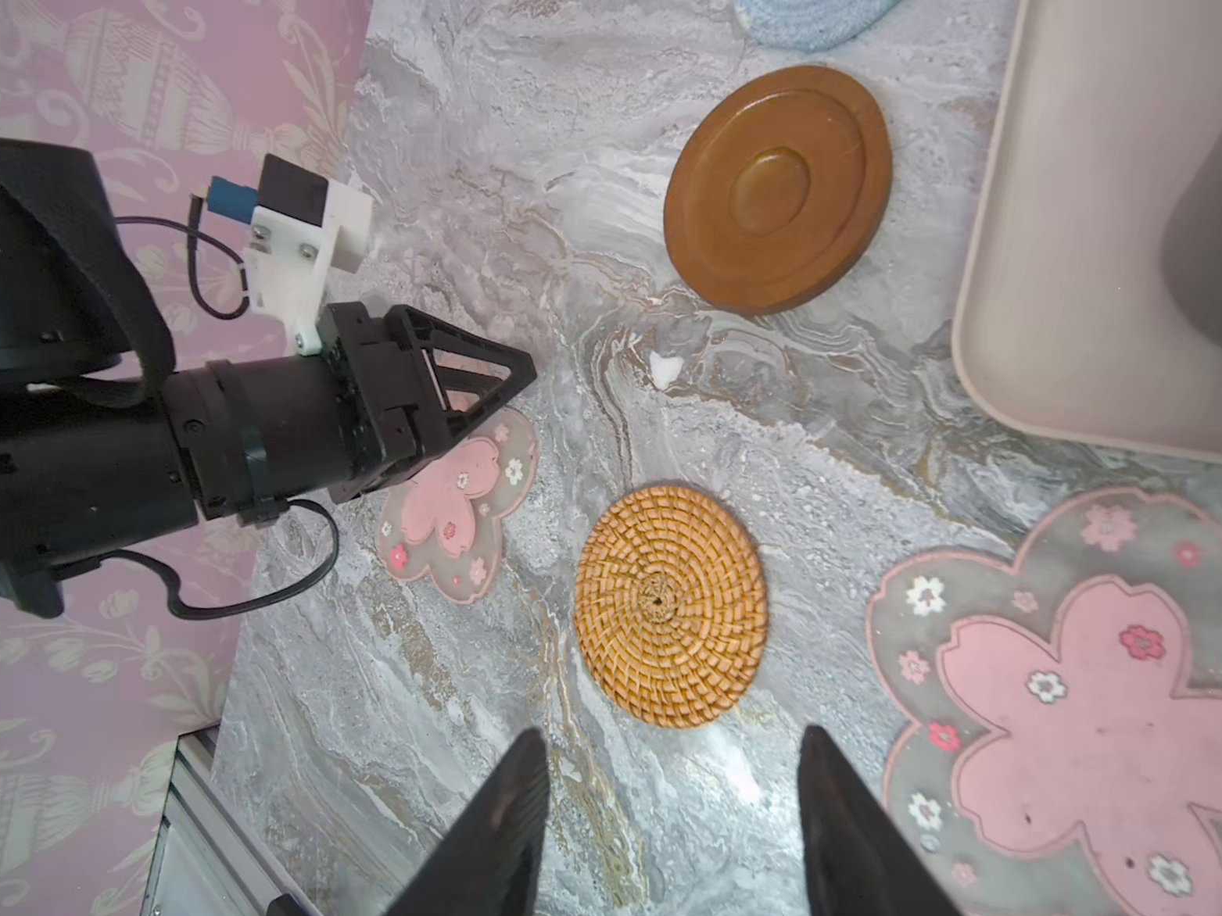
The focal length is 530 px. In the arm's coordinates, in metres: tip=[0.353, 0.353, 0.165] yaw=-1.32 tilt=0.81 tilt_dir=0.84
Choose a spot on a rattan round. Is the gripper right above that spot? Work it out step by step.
Rattan round: at (670, 604)
Going straight down, the gripper lands at: (840, 643)
Offset right in the image ≈ -0.079 m
Offset up in the image ≈ 0.013 m
Image right, in the arm's axes = (cos(yaw), sin(yaw)) = (cos(-1.32), sin(-1.32)) = (0.248, -0.969)
Image up, in the arm's axes = (-sin(yaw), cos(yaw)) = (0.969, 0.248)
Move = offset right × image right + offset up × image up = -0.079 × (0.248, -0.969) + 0.013 × (0.969, 0.248) = (-0.007, 0.080) m
Goal = tip + move = (0.353, 0.353) + (-0.007, 0.080) = (0.346, 0.433) m
Length of the move = √((-0.007)² + 0.080²) = 0.080 m
Lined up (within 0.02 m)? 0.080 ≥ 0.02, so no
